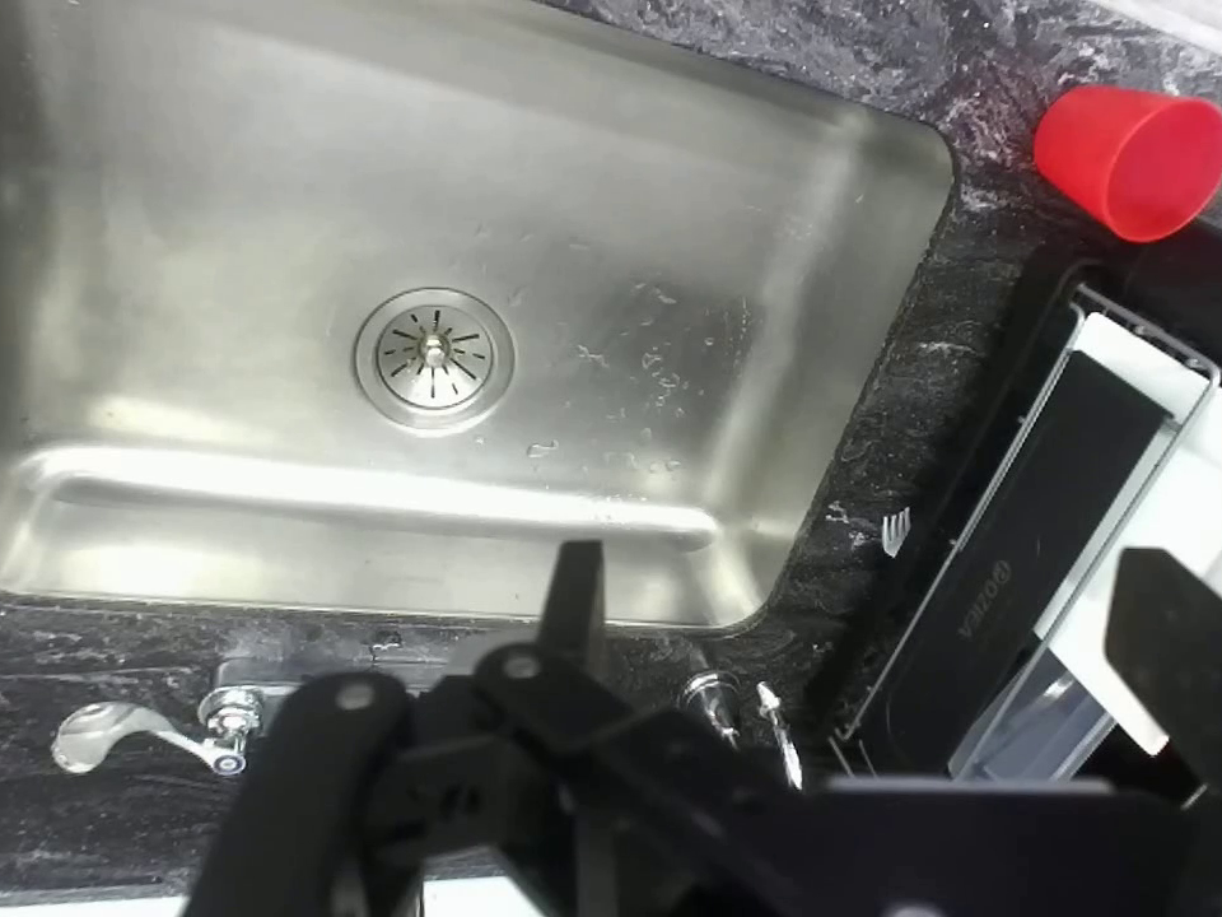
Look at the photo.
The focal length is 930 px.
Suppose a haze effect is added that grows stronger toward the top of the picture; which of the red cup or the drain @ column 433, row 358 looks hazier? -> The red cup.
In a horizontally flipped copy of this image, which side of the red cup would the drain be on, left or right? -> Right.
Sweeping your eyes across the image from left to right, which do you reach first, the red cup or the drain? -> The drain.
